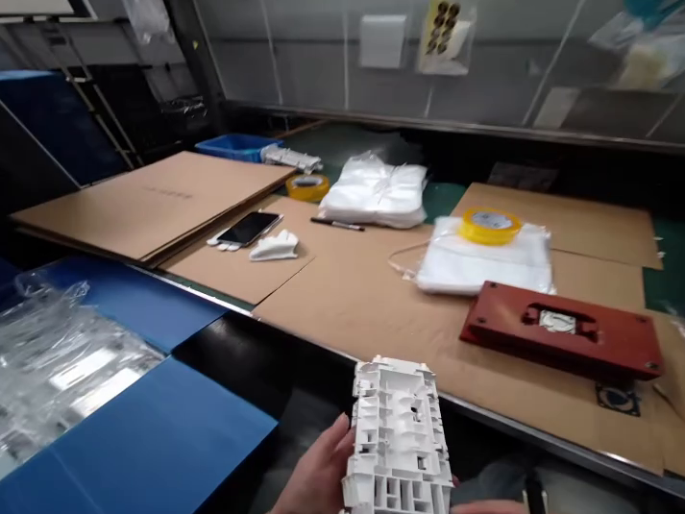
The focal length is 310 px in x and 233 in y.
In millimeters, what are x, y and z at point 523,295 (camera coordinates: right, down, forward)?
(258, 74, 437)

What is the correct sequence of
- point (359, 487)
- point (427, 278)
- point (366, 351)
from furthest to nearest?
point (427, 278) → point (366, 351) → point (359, 487)

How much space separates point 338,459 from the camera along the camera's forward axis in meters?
0.252

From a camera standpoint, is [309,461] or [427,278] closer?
[309,461]

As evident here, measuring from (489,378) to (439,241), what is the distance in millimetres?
350

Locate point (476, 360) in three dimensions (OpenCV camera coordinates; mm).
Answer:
(185, 189, 409)

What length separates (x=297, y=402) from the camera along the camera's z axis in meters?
0.777

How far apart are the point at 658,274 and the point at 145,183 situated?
1.206 m

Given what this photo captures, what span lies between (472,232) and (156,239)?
0.638 meters

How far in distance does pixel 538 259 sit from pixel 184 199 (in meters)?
0.834

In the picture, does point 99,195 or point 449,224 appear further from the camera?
point 99,195

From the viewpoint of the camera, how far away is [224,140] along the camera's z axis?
3.648 feet

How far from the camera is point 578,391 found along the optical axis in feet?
1.211

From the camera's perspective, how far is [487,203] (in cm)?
77.4

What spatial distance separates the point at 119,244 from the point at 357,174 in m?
0.576

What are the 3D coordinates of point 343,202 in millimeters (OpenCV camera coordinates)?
(3, -152, 673)

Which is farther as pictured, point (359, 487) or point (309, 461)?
point (309, 461)

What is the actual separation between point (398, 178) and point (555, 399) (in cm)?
63.5

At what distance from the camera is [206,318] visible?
1.761 ft

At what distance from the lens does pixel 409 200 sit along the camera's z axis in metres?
0.684

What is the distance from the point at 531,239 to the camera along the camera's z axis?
631mm

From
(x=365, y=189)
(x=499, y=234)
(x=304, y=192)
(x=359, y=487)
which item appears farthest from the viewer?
(x=304, y=192)

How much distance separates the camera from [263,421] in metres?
0.351
